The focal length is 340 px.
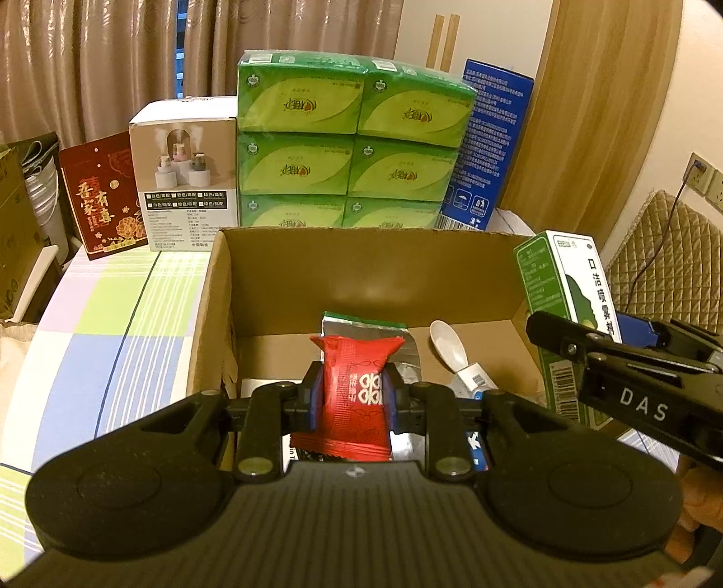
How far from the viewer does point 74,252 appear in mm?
1123

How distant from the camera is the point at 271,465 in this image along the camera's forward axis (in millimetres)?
61

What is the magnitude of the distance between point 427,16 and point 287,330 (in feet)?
3.37

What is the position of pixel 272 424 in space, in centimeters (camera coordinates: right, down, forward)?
(-2.1, 3.4, 7.8)

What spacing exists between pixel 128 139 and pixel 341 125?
0.25m

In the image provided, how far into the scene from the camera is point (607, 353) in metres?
0.11

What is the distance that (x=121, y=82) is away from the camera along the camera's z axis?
0.88 meters

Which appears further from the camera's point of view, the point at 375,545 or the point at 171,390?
the point at 171,390

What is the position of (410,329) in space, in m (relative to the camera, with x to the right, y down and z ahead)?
(0.060, 0.046, 0.367)

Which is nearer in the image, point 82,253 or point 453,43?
point 82,253

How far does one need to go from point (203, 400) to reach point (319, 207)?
1.160ft

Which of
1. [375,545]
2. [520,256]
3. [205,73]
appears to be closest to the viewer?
[375,545]

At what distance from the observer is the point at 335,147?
1.185ft

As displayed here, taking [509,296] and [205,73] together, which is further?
[205,73]

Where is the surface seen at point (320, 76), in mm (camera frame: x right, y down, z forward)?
(-37, -216, 296)

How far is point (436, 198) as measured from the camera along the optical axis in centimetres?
43.4

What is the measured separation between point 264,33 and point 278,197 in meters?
0.99

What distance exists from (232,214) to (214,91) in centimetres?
95.7

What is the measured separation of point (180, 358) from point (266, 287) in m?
0.12

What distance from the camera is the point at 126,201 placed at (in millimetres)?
348

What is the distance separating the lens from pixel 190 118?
0.990 feet

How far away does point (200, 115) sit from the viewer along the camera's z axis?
1.010 ft

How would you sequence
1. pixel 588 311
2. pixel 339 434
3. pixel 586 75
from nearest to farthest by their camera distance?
1. pixel 339 434
2. pixel 588 311
3. pixel 586 75
